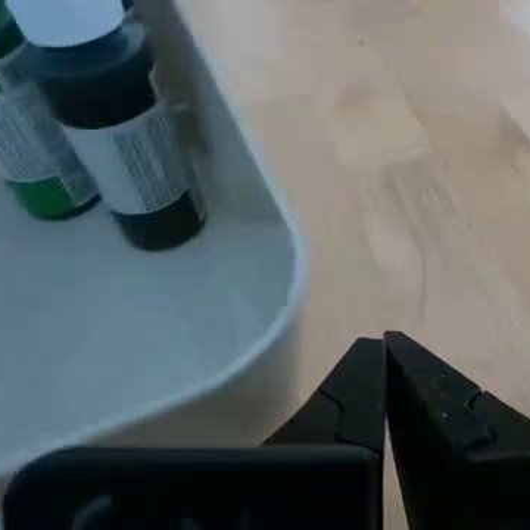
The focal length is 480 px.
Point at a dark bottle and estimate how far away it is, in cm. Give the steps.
Pixel: (90, 58)
Edge pixels: (66, 132), (162, 98)
Apparent size = √((162 - 66)² + (132 - 98)²) = 102 px
True size ≈ 3.1 cm
Depth = focal length · true size / apparent size = 480 · 3.1 / 102 = 14.6 cm
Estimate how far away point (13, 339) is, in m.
0.166
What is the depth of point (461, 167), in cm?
22.1
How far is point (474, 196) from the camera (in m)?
0.208
